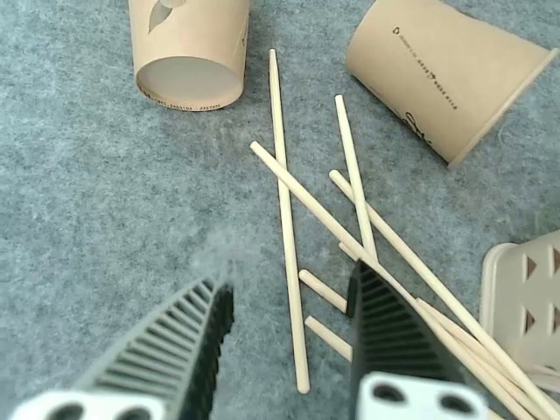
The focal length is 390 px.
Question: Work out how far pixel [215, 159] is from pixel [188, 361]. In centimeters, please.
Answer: 14.0 centimeters.

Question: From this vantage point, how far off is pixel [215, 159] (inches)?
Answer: 8.4 inches.

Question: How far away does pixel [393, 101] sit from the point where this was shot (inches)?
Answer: 8.5 inches.

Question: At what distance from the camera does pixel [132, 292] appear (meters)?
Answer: 0.187 meters.

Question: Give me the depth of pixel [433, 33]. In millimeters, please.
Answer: 186 millimeters.

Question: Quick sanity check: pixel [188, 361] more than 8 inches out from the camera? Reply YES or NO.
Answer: NO.

